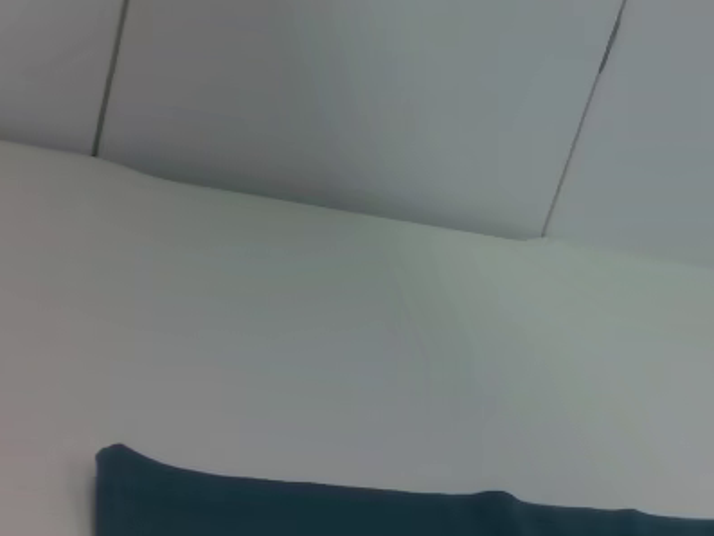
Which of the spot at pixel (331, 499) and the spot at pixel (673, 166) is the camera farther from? spot at pixel (673, 166)
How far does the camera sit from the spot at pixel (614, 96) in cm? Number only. 93
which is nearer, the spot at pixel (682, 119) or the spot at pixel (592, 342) spot at pixel (592, 342)
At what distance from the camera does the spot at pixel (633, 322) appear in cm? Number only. 83
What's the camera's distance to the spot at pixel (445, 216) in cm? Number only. 93
